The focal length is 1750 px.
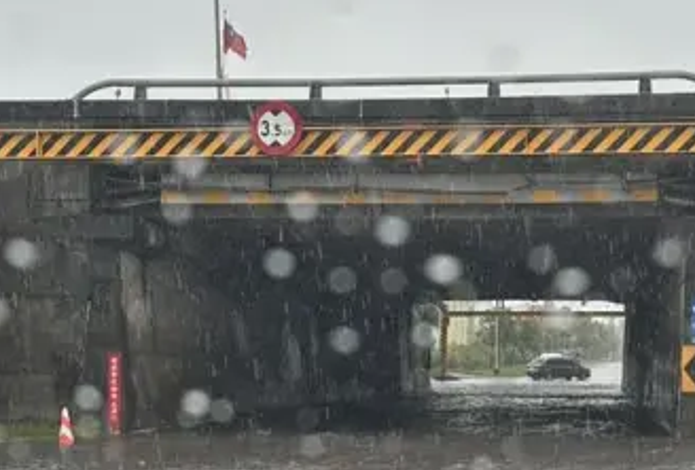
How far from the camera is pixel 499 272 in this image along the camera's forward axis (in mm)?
46834

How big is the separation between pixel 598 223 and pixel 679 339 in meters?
2.68

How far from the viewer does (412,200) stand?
28.5 meters

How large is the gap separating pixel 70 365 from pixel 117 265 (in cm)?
194

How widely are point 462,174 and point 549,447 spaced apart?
15.8 feet

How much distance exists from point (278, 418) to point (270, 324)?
13.6 ft

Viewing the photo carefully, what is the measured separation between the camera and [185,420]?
108 feet

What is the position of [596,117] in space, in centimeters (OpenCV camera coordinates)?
(404, -190, 2837)

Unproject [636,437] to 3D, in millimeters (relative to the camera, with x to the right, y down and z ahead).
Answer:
(4859, 3398, 29204)

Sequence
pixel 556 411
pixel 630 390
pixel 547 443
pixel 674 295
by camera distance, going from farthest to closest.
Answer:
1. pixel 630 390
2. pixel 556 411
3. pixel 674 295
4. pixel 547 443

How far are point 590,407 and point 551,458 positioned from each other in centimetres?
2480

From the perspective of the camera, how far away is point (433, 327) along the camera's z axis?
77824mm

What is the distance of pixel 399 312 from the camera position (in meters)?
56.7

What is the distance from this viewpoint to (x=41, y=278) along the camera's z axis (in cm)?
2948

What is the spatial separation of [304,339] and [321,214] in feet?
57.2

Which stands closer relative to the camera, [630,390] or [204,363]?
[204,363]

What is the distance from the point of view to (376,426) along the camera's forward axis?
35.3 m

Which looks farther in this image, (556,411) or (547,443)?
(556,411)

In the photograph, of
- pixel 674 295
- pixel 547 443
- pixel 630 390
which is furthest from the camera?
pixel 630 390

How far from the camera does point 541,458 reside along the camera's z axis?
2329 centimetres

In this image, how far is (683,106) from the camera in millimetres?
28448

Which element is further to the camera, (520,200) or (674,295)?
(674,295)

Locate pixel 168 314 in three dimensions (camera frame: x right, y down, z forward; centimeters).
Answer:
(-330, 147, 3236)
